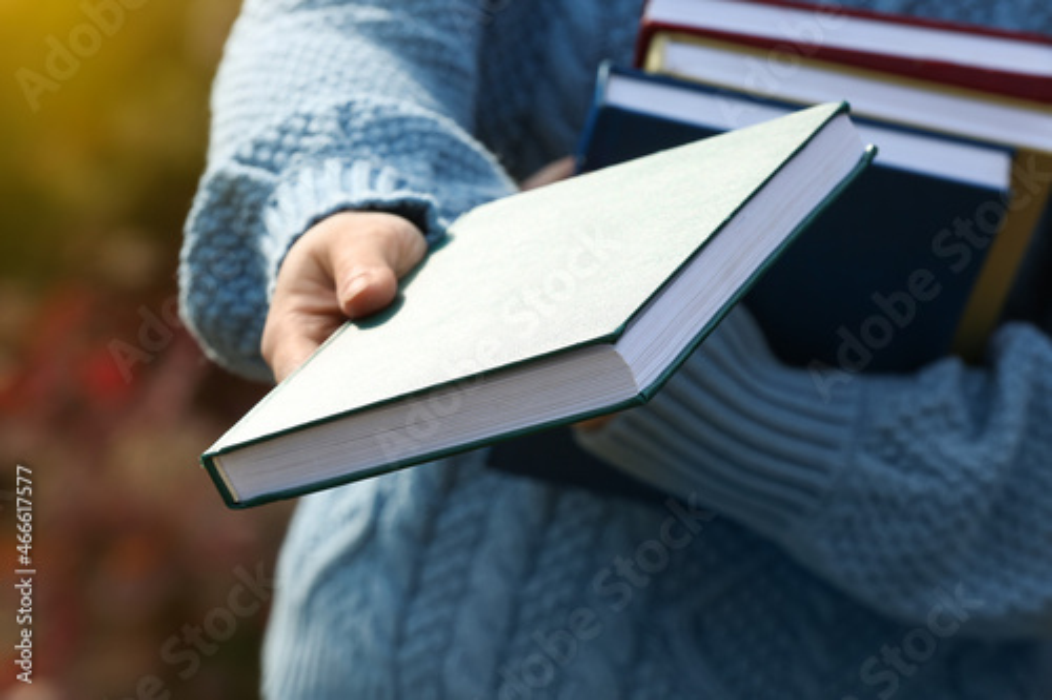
Operator: Can you tell how much farther the camera is from the surface at <720, 579> than from the book's front cover at <537, 276>? Report lengths in inches. A rough figure will do. Don't use digits.
Robot: seven inches
Operator: What's the distance to the surface at <888, 579> from the camera position? Report lengths in inches. A rough figure will do. Don't use digits.
Robot: twenty-six inches
Operator: 12 inches — is the book with dark blue cover at <855, 246> closer than that to the camera? (Y/N)
Robot: N
Operator: In terms of depth, which comes first from the camera: the hardcover book at <543, 305> or the surface at <907, 106>?
Robot: the hardcover book at <543, 305>
